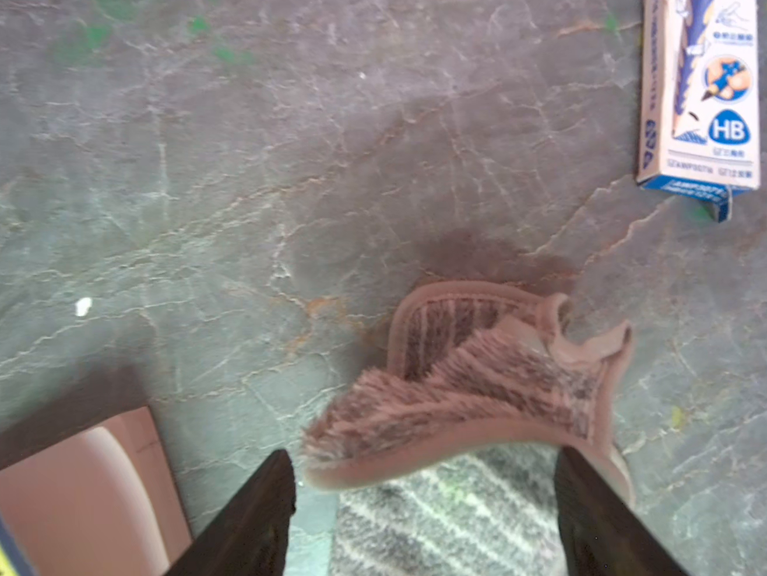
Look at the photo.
depth from camera for the crumpled grey striped cloth at (463, 393)
No need to be exact.
5 inches from the camera.
Based on this wrist cam shot, is the crumpled grey striped cloth at (463, 393) left of where the TCP is now? Write 1 for yes and 0 for no.
0
